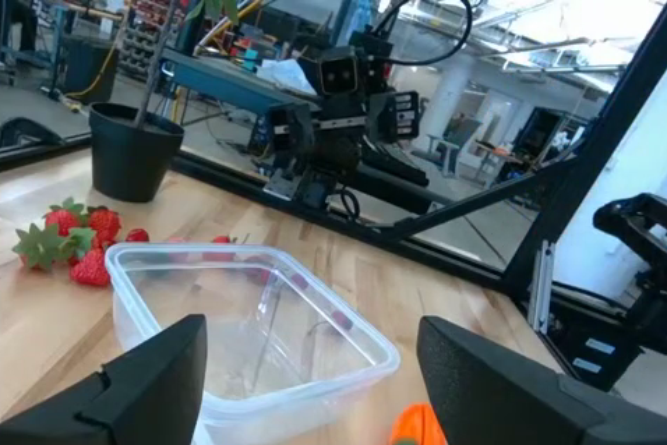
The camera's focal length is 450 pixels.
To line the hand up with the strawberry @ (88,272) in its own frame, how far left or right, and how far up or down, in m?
0.166 to the left; 0.088 down

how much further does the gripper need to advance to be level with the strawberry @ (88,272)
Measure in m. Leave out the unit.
0.253

